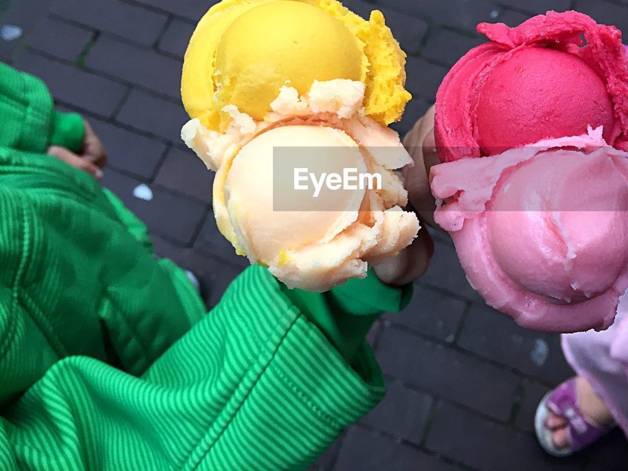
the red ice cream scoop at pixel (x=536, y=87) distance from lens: 26.8 cm
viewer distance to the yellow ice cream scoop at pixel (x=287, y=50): 26.0 cm
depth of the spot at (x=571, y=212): 25.4 cm
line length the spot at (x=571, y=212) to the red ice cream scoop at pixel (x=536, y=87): 4.1 cm
